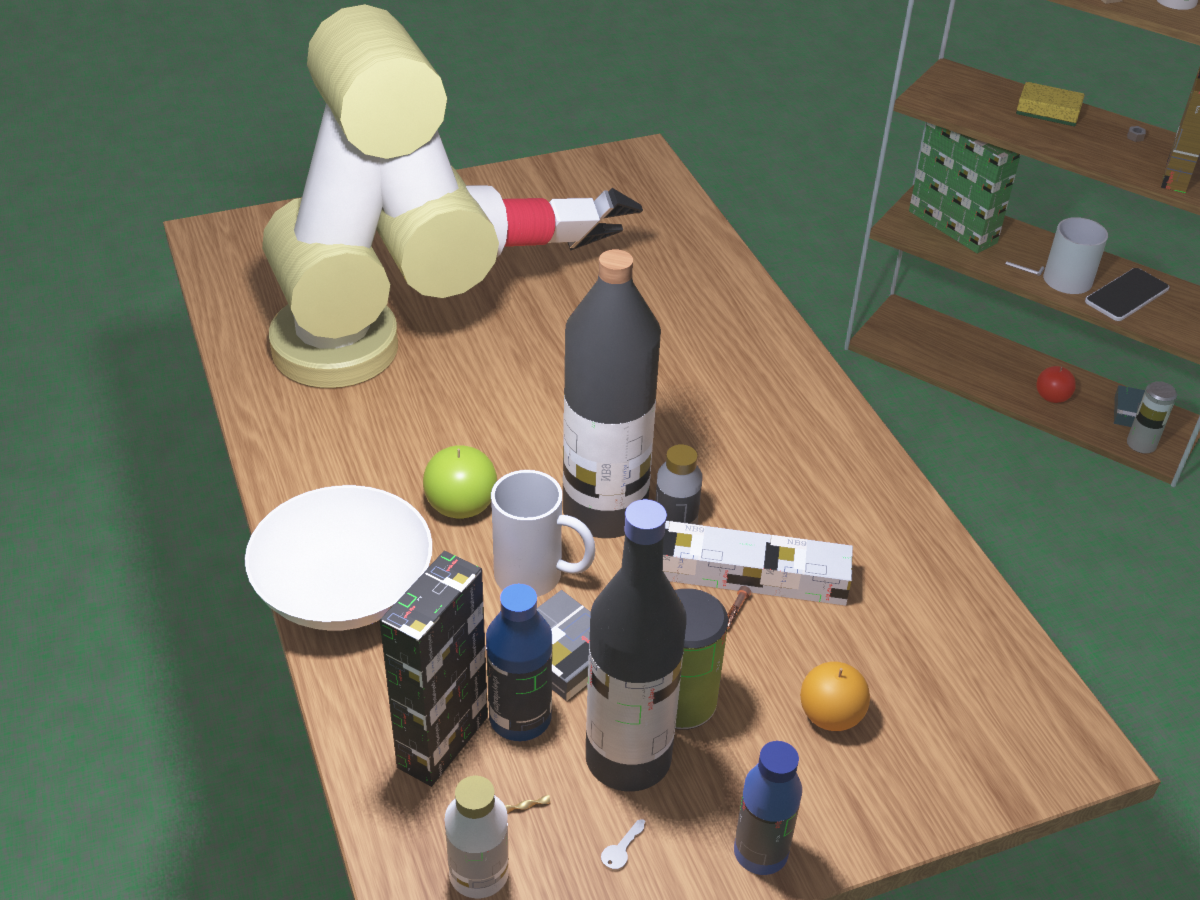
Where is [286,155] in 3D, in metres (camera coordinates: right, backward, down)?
(-0.716, -3.296, -0.672)

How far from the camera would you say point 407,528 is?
1408 millimetres

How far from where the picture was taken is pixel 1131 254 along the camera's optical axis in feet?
10.190

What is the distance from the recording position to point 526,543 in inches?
52.73

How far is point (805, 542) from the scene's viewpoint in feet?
4.609

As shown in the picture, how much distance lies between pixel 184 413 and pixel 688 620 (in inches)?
65.76

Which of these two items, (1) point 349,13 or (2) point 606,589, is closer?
(2) point 606,589

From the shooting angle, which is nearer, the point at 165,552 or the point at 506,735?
the point at 506,735

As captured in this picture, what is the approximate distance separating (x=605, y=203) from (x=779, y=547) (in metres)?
0.479

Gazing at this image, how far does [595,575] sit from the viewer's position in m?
1.416

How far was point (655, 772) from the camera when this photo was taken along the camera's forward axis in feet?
4.030

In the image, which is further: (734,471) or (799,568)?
(734,471)

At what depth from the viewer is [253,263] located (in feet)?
5.818

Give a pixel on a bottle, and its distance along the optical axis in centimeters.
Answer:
(519, 666), 119.9 centimeters

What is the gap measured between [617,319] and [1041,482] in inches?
59.84

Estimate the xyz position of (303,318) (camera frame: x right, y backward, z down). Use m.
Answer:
(-0.315, -1.536, -0.140)

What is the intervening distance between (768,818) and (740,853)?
70 millimetres

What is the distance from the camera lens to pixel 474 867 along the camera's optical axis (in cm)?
112.7
